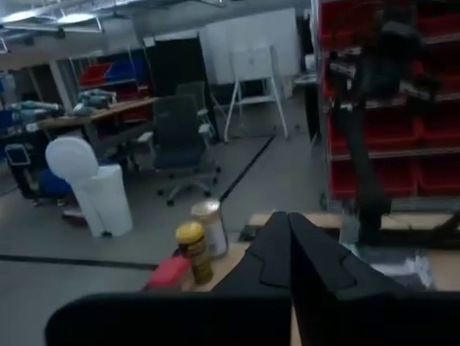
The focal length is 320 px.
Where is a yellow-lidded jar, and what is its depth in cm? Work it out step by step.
Position in the image: (189, 233)
Endpoints: (187, 222), (201, 283)
Size in pixels = sqrt((201 - 187)**2 + (283 - 222)**2) = 63 px
Actual size ~ 11.2 cm
Distance from the camera = focal length * actual size / size in pixels = 320 * 11.2 / 63 = 56.9 cm
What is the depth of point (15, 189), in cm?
429.1
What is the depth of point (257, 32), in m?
4.940
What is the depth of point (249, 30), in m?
4.943
